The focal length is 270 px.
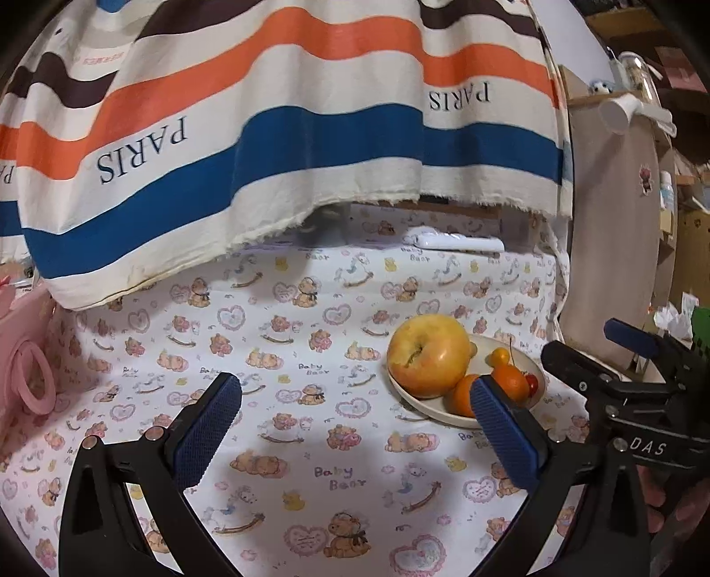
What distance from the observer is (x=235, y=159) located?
0.21 m

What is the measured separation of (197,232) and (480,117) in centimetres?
37.9

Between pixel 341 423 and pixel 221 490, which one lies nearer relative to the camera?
pixel 221 490

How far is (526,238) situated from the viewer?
411 mm

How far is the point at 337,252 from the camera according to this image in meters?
0.33

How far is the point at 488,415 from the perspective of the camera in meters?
0.09

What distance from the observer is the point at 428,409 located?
224 mm

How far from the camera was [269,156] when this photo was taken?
197mm

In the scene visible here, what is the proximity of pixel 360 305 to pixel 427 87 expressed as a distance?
1.153 feet

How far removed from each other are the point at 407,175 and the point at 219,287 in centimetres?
24.6

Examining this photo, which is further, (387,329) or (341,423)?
(387,329)

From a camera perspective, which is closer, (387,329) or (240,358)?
(240,358)

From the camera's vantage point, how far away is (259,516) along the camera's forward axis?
5.27 inches

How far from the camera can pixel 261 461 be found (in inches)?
7.29

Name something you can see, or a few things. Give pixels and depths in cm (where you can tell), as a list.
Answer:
- bowl (490, 344): 35.2 cm
- apple (428, 355): 24.1 cm
- pink bag (26, 360)

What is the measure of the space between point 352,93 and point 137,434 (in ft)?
1.37

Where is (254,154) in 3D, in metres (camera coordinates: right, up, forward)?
(-0.083, 0.119, 0.196)

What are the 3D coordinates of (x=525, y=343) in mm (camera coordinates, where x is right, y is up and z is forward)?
(324, -88, 434)
